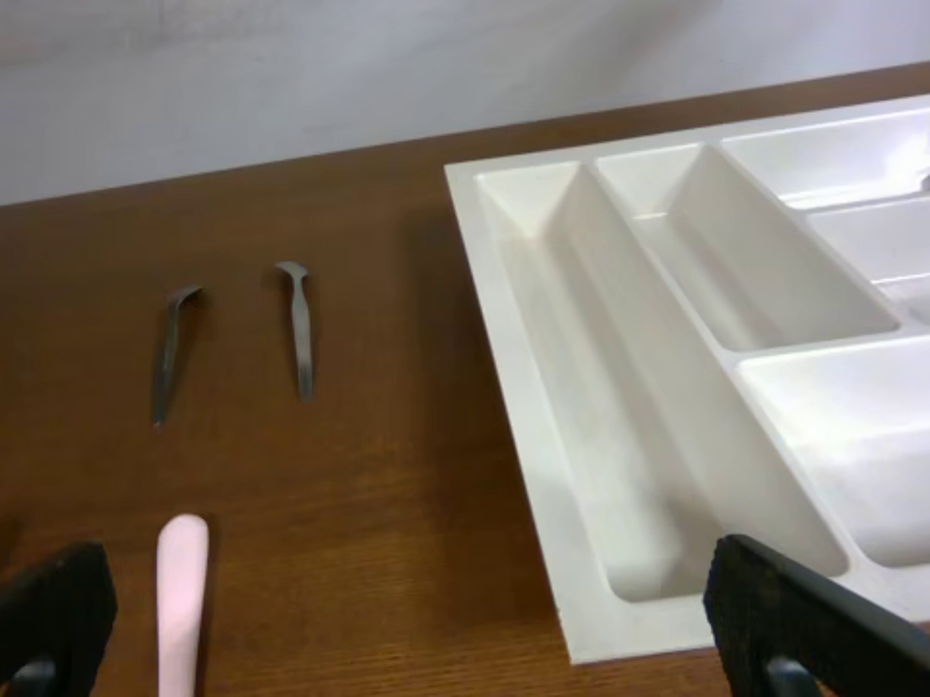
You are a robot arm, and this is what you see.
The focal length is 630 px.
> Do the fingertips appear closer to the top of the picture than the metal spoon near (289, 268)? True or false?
false
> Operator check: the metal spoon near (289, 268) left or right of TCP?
left
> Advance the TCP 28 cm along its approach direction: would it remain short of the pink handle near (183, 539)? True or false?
false
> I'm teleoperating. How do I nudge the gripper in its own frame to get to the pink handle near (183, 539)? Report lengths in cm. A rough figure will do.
10 cm left, 12 cm down, 14 cm forward
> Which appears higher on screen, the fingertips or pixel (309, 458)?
pixel (309, 458)
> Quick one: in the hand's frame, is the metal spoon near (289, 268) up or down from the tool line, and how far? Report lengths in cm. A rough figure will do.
7 cm down
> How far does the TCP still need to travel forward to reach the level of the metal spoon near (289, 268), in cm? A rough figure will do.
34 cm
